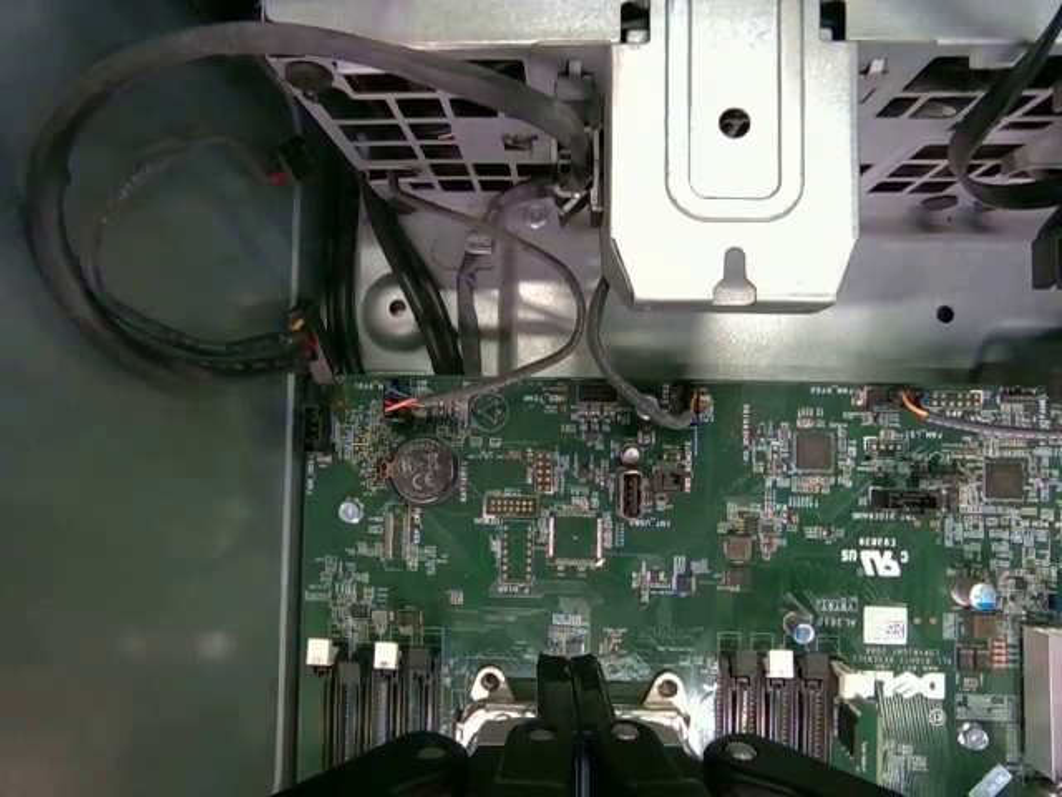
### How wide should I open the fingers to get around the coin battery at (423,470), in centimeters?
2.2

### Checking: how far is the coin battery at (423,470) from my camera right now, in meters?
0.206

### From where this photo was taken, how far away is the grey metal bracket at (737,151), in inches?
5.0

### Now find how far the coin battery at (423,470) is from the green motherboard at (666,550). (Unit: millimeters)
80

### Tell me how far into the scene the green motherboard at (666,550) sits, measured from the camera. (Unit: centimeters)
20.7

